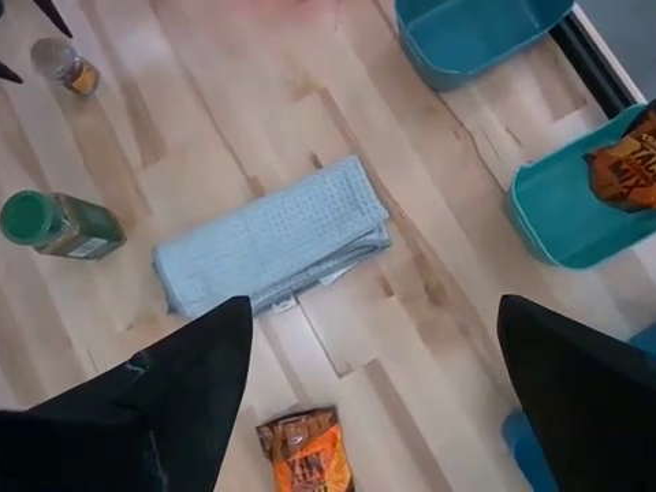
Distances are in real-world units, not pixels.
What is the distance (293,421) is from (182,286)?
0.163 m

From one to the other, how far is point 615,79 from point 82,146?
54.7 cm

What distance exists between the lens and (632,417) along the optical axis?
6.4 centimetres

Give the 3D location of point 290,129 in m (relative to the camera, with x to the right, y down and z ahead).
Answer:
(-0.038, -0.121, 0.462)

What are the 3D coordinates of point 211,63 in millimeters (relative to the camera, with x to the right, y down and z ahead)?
(-125, -196, 479)

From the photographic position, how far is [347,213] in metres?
0.415

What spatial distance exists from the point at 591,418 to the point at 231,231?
0.386 meters

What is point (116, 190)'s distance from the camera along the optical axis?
1.544 feet

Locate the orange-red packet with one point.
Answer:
(652, 161)

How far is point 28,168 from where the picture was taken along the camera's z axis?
0.483 metres

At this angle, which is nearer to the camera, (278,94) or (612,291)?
(612,291)

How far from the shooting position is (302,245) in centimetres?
41.9

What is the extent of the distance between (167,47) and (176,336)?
488 mm

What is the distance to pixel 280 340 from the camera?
1.433ft

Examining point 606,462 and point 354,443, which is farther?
point 354,443

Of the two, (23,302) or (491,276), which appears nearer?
(491,276)

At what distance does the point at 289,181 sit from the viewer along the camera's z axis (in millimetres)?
455

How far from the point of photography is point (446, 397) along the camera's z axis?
1.366 ft
